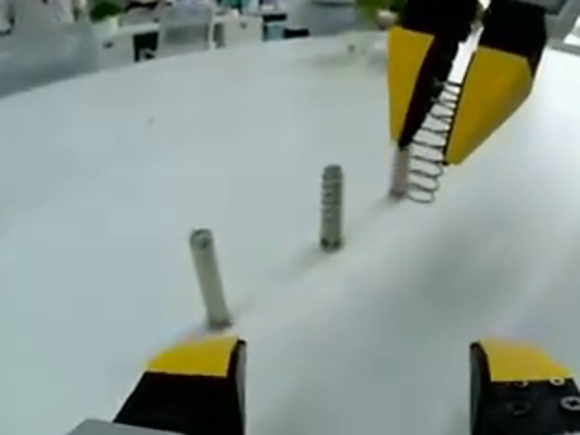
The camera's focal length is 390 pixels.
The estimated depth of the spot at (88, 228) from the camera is 30 centimetres.
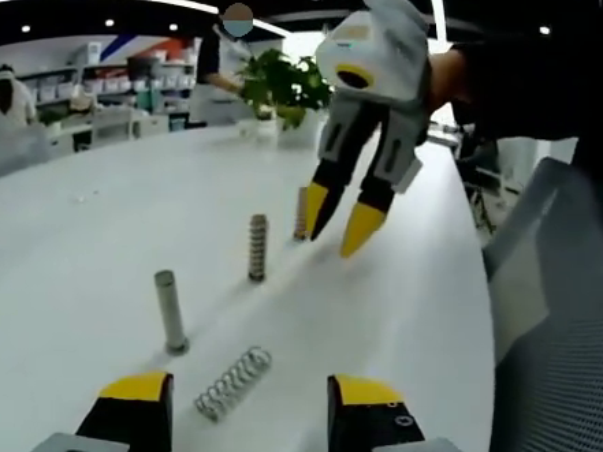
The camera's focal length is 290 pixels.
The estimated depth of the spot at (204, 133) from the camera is 112 centimetres.
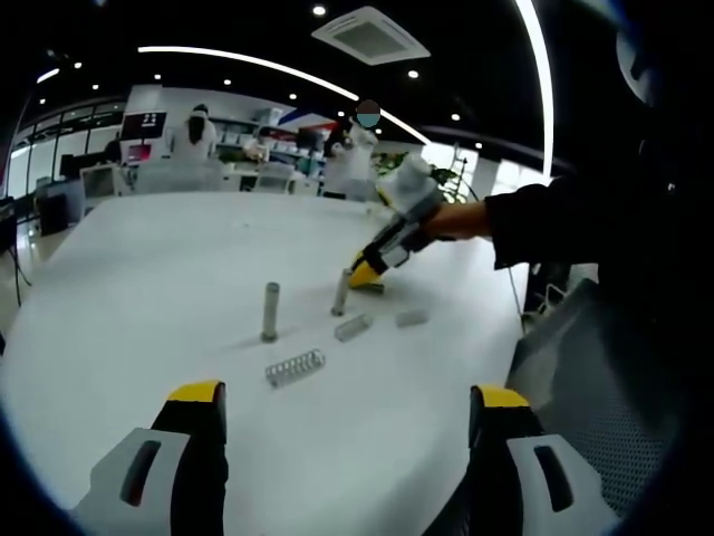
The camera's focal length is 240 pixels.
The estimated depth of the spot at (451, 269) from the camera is 61 centimetres.
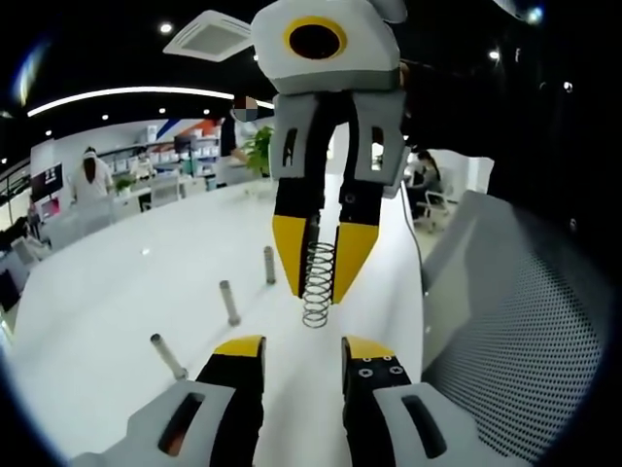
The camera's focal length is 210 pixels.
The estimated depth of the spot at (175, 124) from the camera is 378 centimetres.
